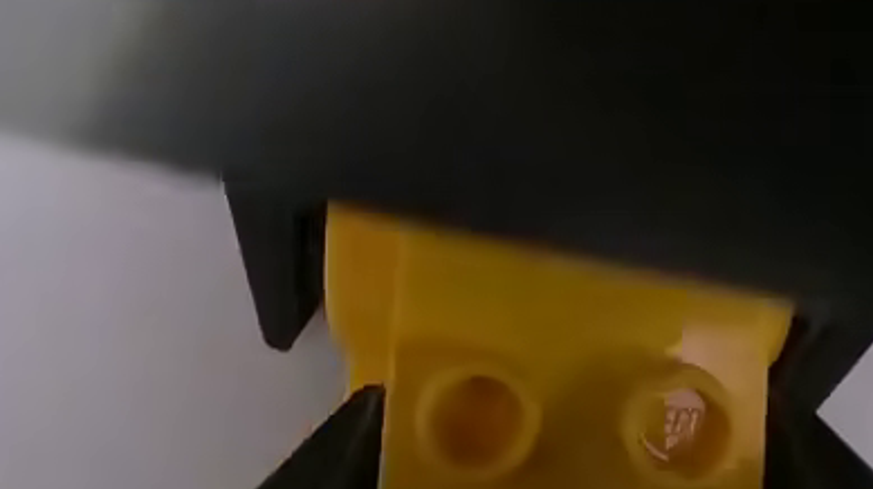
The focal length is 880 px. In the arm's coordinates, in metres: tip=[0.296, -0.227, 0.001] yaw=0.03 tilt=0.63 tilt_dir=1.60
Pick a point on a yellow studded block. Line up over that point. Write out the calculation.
Yellow studded block: pixel (577, 357)
Spot straight below the gripper: (567, 436)
Offset right in the picture ≈ 0.000 m
Offset up in the picture ≈ 0.010 m
Picture right, in the arm's axes = (cos(yaw), sin(yaw)) = (cos(0.03), sin(0.03)) = (1.000, 0.030)
Picture up, in the arm's axes = (-sin(yaw), cos(yaw)) = (-0.030, 1.000)
Move = offset right × picture right + offset up × picture up = 0.000 × (1.000, 0.030) + 0.010 × (-0.030, 1.000) = (0.000, 0.010) m
New position = tip + move = (0.296, -0.227) + (0.000, 0.010) = (0.296, -0.217) m
Distance to move = √(0.000² + 0.010²) = 0.010 m
Already lined up (within 0.02 m)? 0.010 < 0.02, so yes
